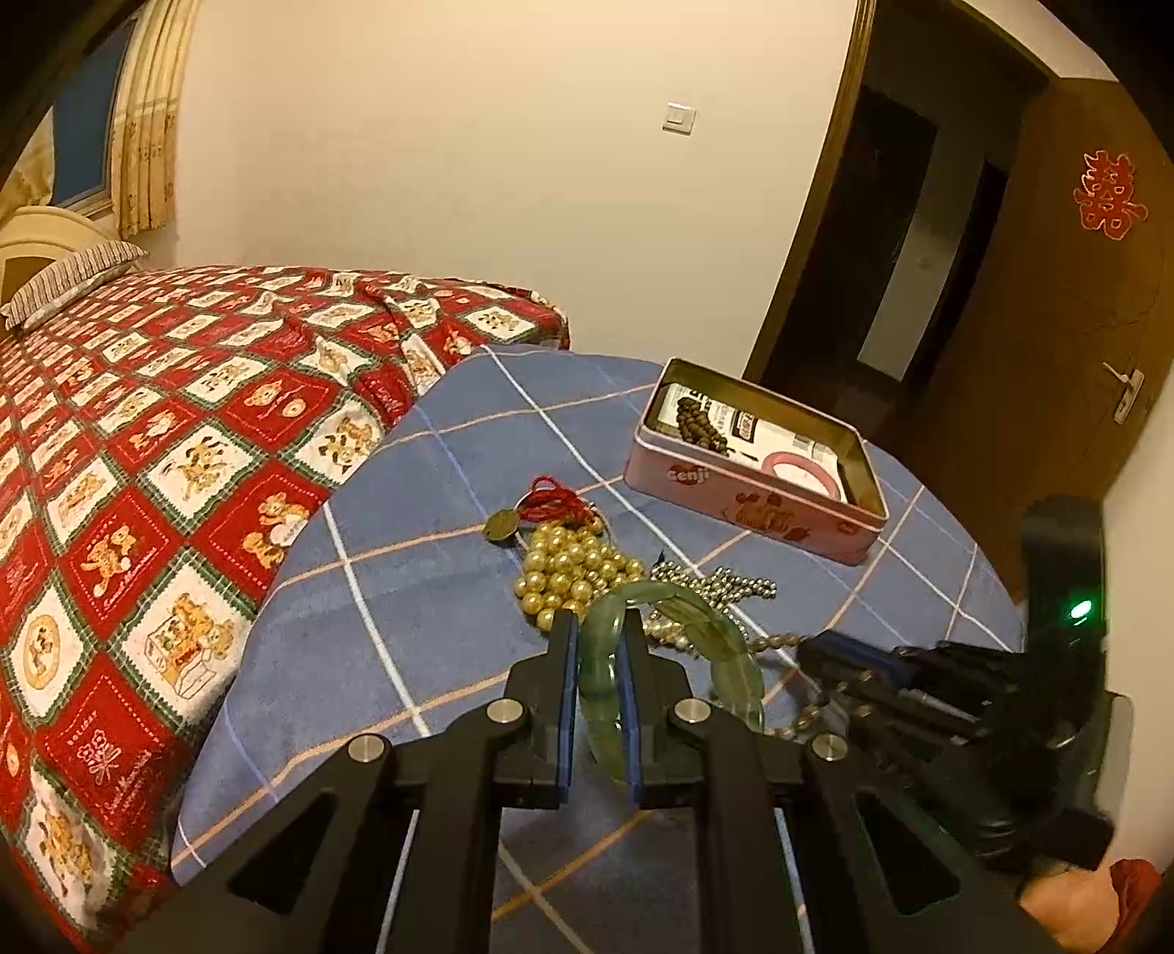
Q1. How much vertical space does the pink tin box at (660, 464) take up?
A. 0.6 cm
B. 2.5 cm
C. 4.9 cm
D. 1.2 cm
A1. C

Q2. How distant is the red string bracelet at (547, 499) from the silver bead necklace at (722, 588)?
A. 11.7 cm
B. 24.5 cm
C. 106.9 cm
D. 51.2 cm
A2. A

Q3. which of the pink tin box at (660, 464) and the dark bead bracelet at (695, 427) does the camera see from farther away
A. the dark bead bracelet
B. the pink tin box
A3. A

